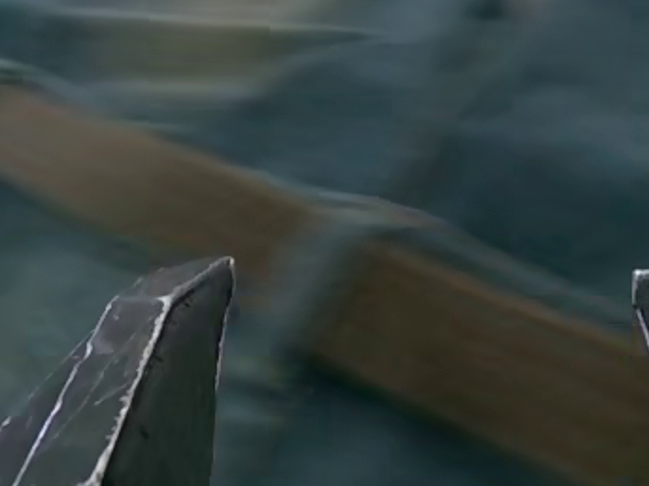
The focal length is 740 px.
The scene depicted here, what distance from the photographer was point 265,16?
272mm

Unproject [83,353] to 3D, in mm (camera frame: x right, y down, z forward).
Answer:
(-23, 10, 73)

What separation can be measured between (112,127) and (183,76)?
3.3cm

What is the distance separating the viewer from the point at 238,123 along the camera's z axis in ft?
0.786

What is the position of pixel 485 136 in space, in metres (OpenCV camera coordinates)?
(0.048, -0.032, 0.215)

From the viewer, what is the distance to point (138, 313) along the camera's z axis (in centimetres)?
7.7

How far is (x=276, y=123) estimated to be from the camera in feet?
0.776

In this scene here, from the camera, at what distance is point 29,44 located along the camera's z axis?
0.968ft

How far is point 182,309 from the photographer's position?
0.266 feet

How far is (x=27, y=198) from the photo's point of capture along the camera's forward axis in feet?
0.786

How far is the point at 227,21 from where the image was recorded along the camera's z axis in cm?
27.5

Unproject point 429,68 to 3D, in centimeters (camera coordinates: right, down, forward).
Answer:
(3.5, -5.8, 24.0)

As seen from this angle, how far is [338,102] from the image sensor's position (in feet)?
0.776
